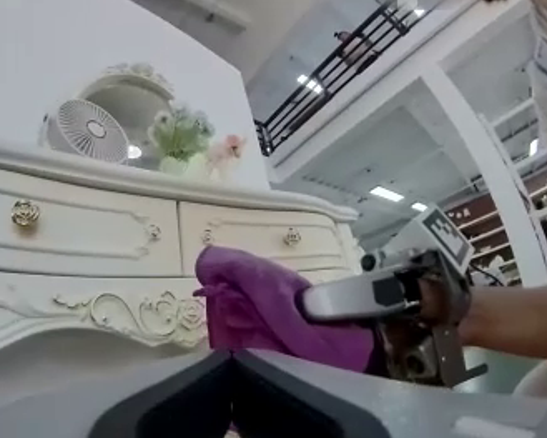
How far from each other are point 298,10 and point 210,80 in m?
3.464

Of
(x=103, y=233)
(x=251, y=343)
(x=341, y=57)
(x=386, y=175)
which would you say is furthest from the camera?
(x=386, y=175)

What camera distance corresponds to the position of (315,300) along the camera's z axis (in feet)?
0.536

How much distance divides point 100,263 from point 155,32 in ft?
4.823

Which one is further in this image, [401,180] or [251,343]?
[401,180]

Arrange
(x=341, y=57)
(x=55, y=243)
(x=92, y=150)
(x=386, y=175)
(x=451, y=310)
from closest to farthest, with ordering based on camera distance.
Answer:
1. (x=451, y=310)
2. (x=55, y=243)
3. (x=92, y=150)
4. (x=341, y=57)
5. (x=386, y=175)

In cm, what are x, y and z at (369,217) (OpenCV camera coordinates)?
(208.8, -4.5, 540.5)

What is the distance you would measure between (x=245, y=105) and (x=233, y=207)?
1.122 m

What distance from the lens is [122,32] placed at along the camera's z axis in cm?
95.0

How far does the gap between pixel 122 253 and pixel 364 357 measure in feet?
0.929

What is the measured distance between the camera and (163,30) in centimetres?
118.8

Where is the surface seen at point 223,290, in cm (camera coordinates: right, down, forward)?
(-3.1, 4.6, 15.3)

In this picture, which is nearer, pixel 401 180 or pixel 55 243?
pixel 55 243

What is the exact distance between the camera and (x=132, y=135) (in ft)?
2.624

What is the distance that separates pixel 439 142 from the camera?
3.315 metres

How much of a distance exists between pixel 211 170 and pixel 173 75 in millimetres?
730

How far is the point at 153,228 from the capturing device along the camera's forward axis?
1.036 ft

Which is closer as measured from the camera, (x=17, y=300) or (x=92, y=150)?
(x=17, y=300)

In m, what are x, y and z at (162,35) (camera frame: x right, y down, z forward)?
(-0.582, -1.048, 1.151)

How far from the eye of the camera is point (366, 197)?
473.9 centimetres

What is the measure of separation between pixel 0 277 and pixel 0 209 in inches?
3.04

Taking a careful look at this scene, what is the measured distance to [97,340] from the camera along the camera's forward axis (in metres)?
0.424

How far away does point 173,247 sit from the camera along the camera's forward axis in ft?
1.087
